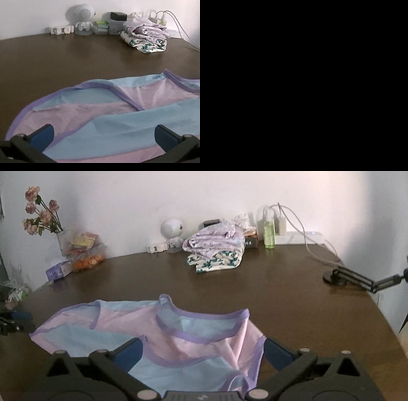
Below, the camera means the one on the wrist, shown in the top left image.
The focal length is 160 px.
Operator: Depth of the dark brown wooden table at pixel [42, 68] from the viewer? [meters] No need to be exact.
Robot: 0.39
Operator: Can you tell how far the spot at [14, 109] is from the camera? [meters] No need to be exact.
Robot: 0.26
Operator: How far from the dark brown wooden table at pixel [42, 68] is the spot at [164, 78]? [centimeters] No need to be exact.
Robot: 32
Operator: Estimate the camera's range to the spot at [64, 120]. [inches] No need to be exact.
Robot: 10
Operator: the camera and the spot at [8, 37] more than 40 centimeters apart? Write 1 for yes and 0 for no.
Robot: 1
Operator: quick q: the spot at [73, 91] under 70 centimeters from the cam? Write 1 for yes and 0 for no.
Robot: 1
